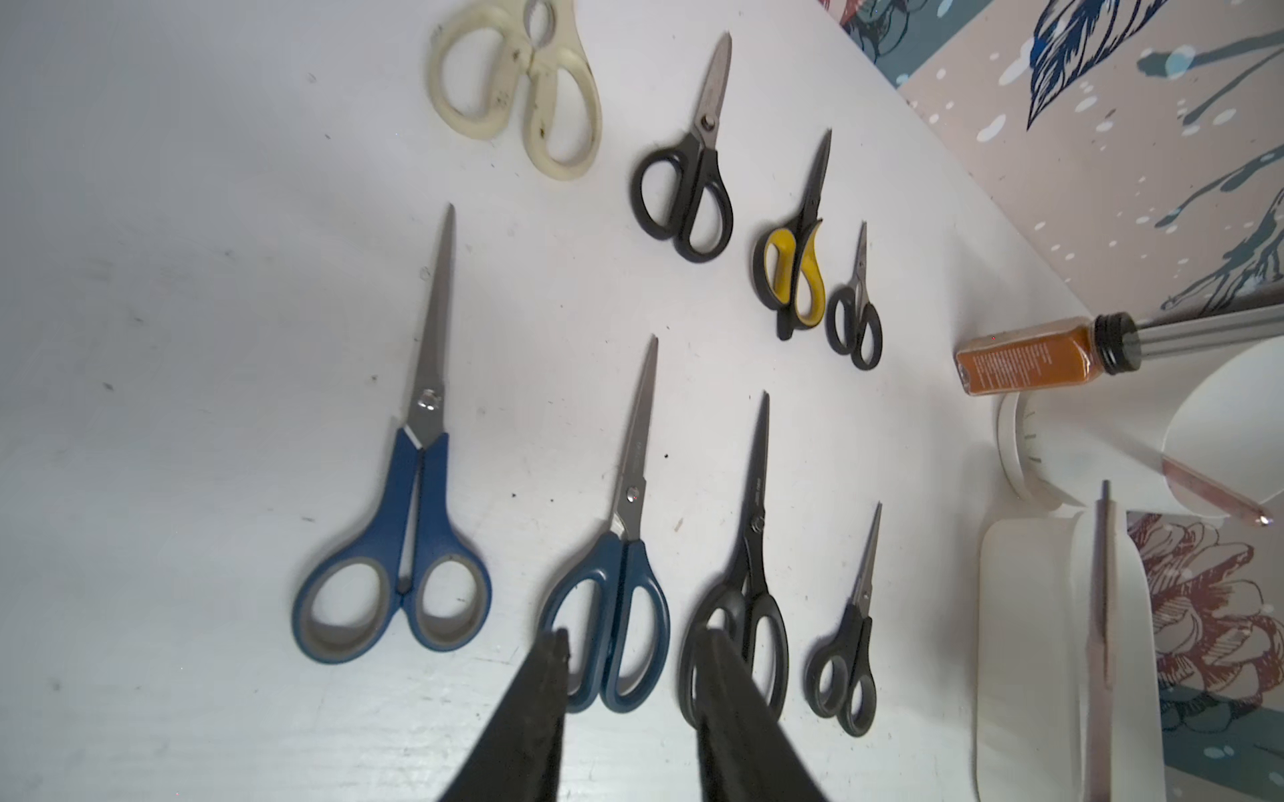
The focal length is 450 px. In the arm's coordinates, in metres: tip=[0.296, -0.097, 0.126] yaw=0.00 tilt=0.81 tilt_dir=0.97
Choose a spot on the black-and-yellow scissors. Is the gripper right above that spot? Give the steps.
Black-and-yellow scissors: pixel (791, 238)
Going straight down, the gripper lands at: (495, 560)
Error right in the image: about 0.184 m
Error up in the image: about 0.182 m
Image right, in the arm's axes = (cos(yaw), sin(yaw)) = (cos(0.00), sin(0.00)) = (1.000, 0.000)
Image up, in the arm's axes = (-sin(yaw), cos(yaw)) = (0.000, 1.000)
Move = error right * image right + error up * image up = 0.184 * (1.000, 0.000) + 0.182 * (0.000, 1.000) = (0.184, 0.182) m
Target = tip + move = (0.296, -0.097) + (0.184, 0.182) = (0.480, 0.085) m
Length of the move = sqrt(0.184^2 + 0.182^2) = 0.259 m
Lined up (within 0.02 m)? 0.259 >= 0.02, so no
